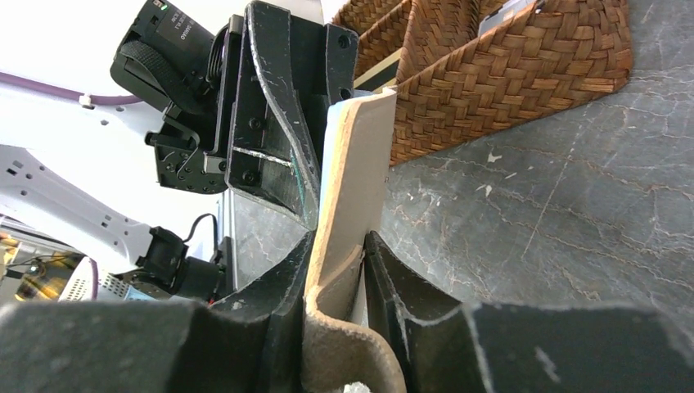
Query: Please say if the brown woven wicker basket at (483, 83) is on the left or right of the tool.
Result: It's right for the brown woven wicker basket at (483, 83).
Query: How far ahead of your fingertips is the brown woven wicker basket at (483, 83), counting only the way the gripper faces (inches)?
Result: About 4.2 in, forward only.
